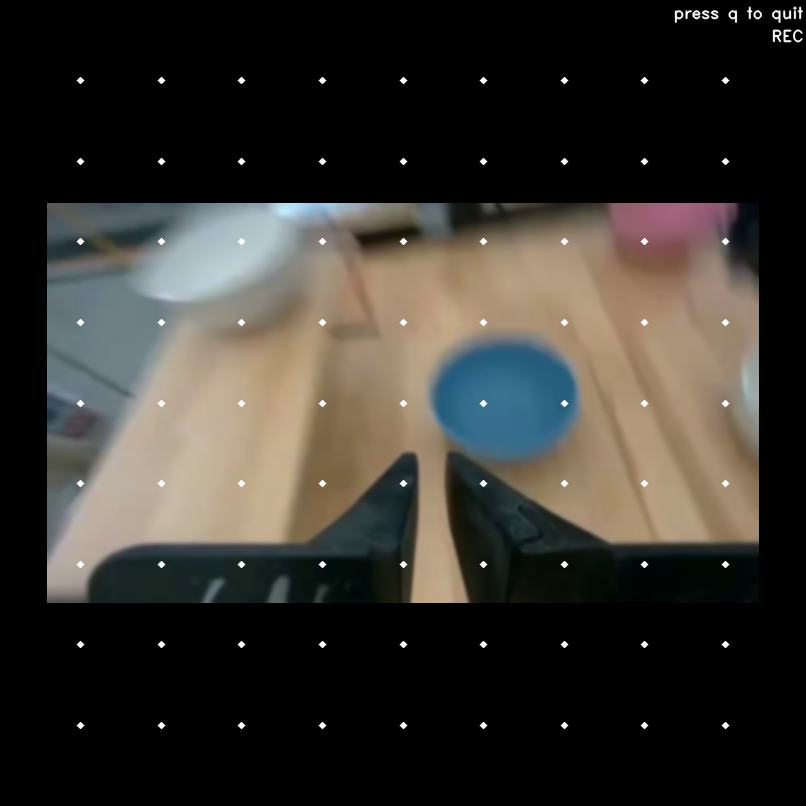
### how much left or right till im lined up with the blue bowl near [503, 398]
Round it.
Right 4 inches

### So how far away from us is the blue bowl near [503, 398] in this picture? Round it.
About 16 inches

